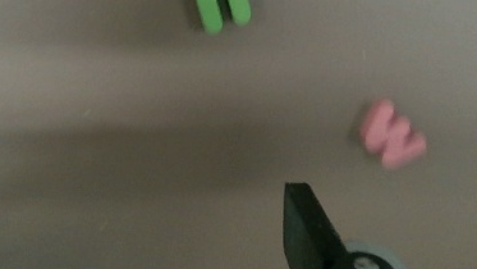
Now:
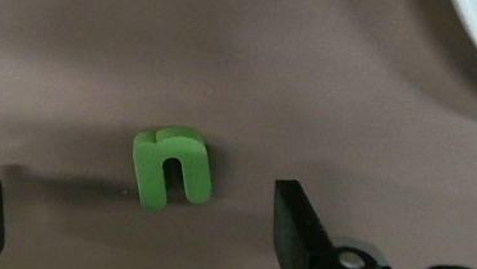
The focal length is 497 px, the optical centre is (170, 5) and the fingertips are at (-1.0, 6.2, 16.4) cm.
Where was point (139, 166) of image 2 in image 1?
[201, 0]
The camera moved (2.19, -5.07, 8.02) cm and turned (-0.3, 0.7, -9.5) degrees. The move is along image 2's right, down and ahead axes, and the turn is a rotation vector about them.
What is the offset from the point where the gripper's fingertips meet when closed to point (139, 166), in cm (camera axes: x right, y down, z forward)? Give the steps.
In image 1: (201, 0)
Lens distortion: small
Without the rotation = (201, 0) rotated by (0.3, -0.7, 9.5) degrees = (196, 2)
Disparity in y = 2 − 166 = -164 px
Pixels from centre = 2 − 5 = -3 px
Depth = (focal length × move down − pixels from centre × move ahead) / disparity = (497 × (-5.07) − (-3) × 8.02) / (-164) = (-2519.79 − (-24.06)) / (-164) = -2495.73 / (-164) = 15.2 cm
Right of the camera = (x − centre x) × depth / focal length = (139 − 170) × 15.2 / 497 = -0.9 cm
Down from the camera = (y − centre y) × depth / focal length = (166 − 5) × 15.2 / 497 = 4.9 cm
From the fingertips = (right, down, depth) − fingertips = (-0.9, 4.9, 15.2) − (-1.0, 6.2, 16.4) = (0.1, -1.3, -1.2) cm
Is that point where the fingertips would close? maybe
